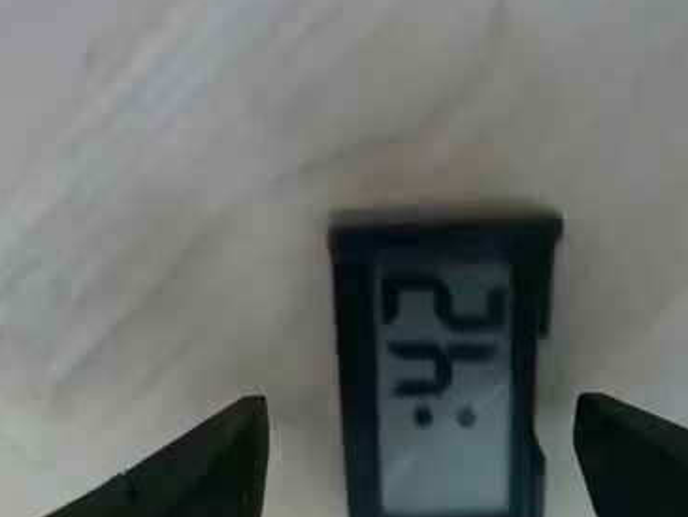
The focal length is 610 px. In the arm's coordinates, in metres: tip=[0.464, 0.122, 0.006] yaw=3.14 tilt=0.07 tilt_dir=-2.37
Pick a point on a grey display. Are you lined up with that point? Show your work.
Grey display: at (445, 387)
Spot straight below the gripper: (419, 414)
Error right in the image ≈ 0.003 m
Error up in the image ≈ 0.009 m
Image right, in the arm's axes = (cos(yaw), sin(yaw)) = (cos(3.14), sin(3.14)) = (-1.000, 0.002)
Image up, in the arm's axes = (-sin(yaw), cos(yaw)) = (-0.002, -1.000)
Move = error right × image right + error up × image up = 0.003 × (-1.000, 0.002) + 0.009 × (-0.002, -1.000) = (-0.003, -0.009) m
Target = tip + move = (0.464, 0.122) + (-0.003, -0.009) = (0.461, 0.113) m
Distance to move = √((-0.003)² + (-0.009)²) = 0.009 m
Lined up (within 0.02 m)? 0.009 < 0.02, so yes
